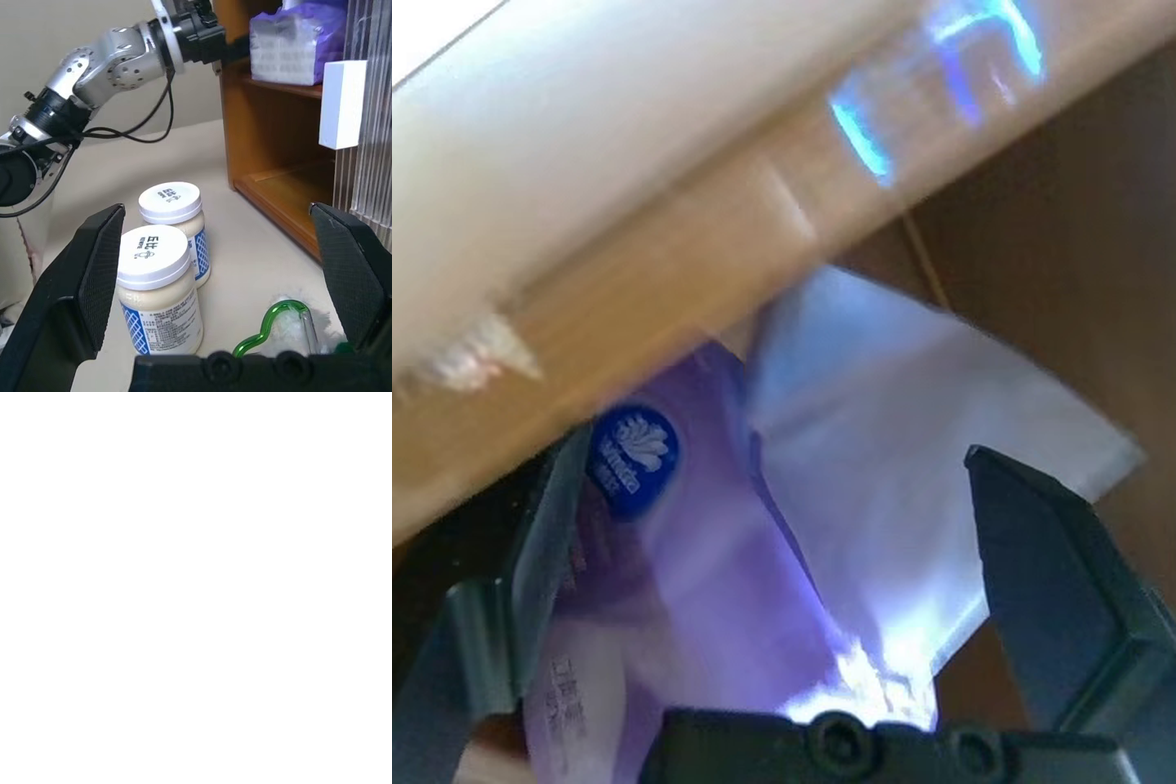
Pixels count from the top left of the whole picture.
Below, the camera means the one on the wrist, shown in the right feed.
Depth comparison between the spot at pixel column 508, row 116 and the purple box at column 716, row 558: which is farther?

The purple box at column 716, row 558

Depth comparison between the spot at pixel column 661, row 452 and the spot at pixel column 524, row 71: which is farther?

The spot at pixel column 661, row 452

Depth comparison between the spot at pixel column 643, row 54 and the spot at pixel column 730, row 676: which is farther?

The spot at pixel column 730, row 676

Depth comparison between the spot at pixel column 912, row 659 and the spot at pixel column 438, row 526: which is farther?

The spot at pixel column 912, row 659

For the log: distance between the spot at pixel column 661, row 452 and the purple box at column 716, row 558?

24mm

